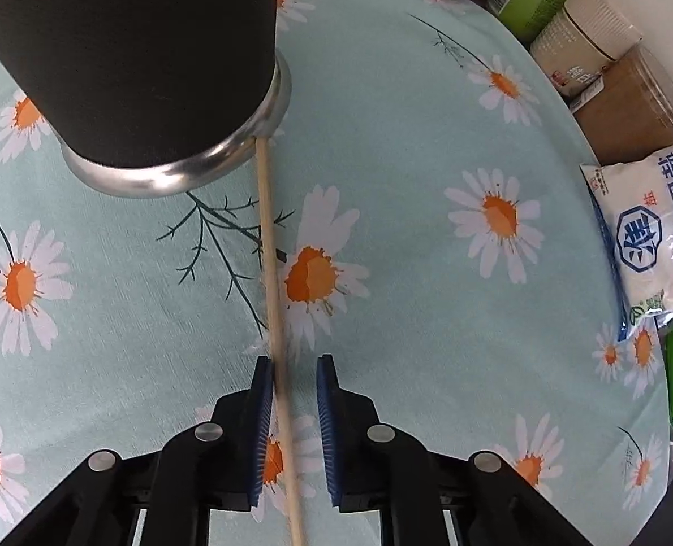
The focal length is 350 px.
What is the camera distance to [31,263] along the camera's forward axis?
0.373ft

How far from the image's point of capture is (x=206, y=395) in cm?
12.1

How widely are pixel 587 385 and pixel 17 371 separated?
0.295 metres

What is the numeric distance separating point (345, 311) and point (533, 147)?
0.154 meters

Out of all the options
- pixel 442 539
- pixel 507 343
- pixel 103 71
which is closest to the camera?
pixel 442 539

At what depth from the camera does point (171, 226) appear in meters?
0.131

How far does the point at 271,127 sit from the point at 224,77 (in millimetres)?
45

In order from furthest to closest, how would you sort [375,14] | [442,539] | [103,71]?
[375,14] > [103,71] > [442,539]

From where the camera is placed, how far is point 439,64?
177 mm

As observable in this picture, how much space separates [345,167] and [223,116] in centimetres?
5.8

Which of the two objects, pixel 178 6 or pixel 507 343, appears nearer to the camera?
pixel 178 6

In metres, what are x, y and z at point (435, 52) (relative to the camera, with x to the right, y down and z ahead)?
(0.065, -0.136, 0.179)

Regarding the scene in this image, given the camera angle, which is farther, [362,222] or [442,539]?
[362,222]

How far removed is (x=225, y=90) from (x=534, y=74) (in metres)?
0.214

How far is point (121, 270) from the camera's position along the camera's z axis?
12.3 centimetres

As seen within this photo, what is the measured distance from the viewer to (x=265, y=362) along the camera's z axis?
11.9 cm

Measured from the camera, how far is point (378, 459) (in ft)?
0.237

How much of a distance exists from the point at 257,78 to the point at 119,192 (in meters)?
0.076

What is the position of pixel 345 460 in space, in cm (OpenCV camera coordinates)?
(0.3, 4.3, 7.2)

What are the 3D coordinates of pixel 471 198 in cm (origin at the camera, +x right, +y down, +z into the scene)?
(6.7, -3.6, 16.0)

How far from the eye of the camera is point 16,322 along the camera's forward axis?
0.107 m

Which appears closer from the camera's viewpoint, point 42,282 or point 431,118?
point 42,282

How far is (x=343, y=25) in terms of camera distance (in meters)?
0.170
